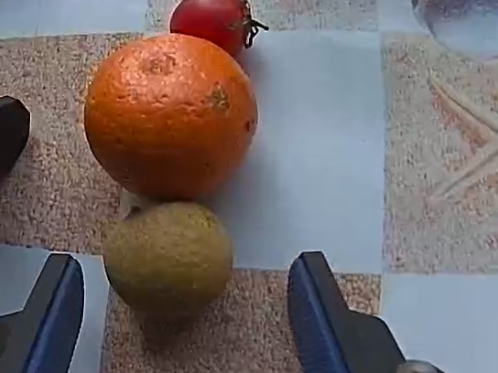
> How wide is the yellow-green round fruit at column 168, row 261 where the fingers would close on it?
Probably around 2.7 cm.
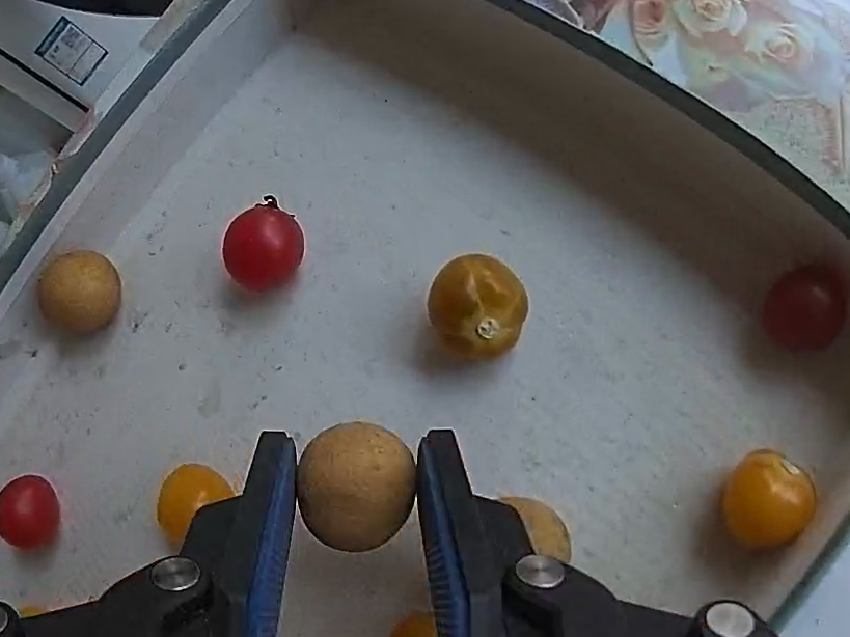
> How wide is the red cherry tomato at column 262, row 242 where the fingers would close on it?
Probably around 2.2 cm.
